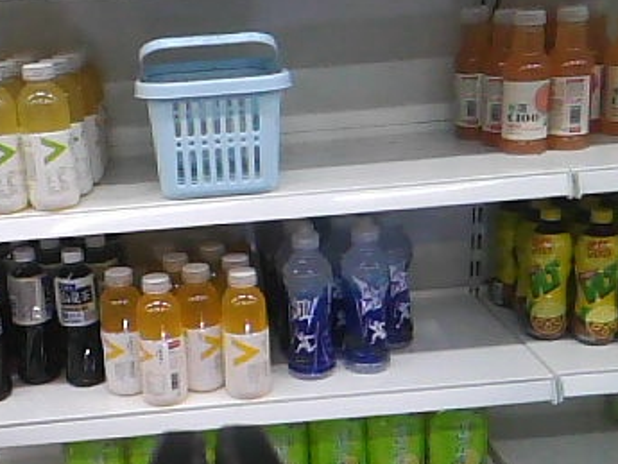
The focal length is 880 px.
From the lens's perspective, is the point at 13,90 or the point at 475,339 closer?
the point at 13,90

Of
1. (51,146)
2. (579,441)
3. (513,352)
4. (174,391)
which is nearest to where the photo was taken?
(51,146)

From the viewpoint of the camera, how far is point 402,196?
1.175 m

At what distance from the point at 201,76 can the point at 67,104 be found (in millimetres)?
184

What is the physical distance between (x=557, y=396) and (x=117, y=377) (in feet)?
2.067

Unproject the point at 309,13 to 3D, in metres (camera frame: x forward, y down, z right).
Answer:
(1.446, -0.350, -0.002)

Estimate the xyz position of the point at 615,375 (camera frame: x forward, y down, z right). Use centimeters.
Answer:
(130.6, 20.4, 42.8)

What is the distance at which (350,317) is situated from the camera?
51.62 inches

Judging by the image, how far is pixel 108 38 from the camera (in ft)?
4.602

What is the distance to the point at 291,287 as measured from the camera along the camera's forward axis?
4.170 ft

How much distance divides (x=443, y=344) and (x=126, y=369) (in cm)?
50.2

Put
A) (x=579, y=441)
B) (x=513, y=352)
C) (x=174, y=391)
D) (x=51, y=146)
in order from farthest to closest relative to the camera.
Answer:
(x=579, y=441)
(x=513, y=352)
(x=174, y=391)
(x=51, y=146)

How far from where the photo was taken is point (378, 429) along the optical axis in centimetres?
144.7

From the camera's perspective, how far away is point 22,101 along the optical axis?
42.54 inches

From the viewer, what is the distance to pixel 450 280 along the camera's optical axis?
5.347ft

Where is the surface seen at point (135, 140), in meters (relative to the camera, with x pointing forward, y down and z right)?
(1.444, -0.151, -0.287)

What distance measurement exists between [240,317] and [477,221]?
570 mm

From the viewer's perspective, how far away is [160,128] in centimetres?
110.1

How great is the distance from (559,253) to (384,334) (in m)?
0.292

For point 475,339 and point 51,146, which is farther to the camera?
point 475,339

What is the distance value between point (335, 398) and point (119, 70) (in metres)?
0.629

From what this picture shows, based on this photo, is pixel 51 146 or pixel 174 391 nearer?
pixel 51 146

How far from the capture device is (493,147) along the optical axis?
136.9 cm
